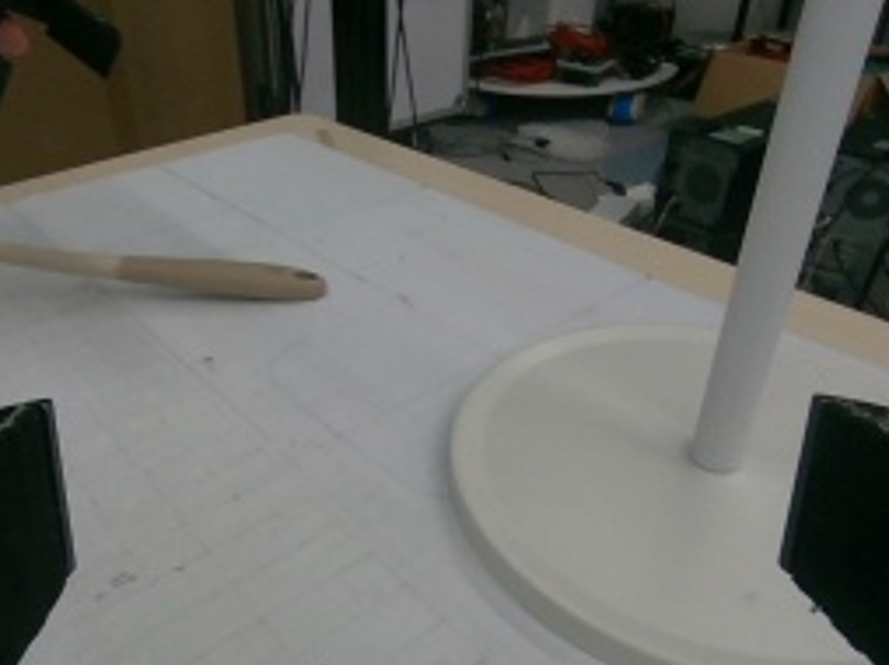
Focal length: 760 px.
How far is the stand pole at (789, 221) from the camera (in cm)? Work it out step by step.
True span ≈ 1.8 cm
Opposite edges: (751, 210), (811, 227)
Span in pixels = sqrt((811 - 751)^2 + (227 - 210)^2) = 62 px
Depth = focal length * true span / span in pixels = 760 * 1.8 / 62 = 22.1 cm
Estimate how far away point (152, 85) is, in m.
1.92
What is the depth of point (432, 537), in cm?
28.5
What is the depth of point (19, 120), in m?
1.76
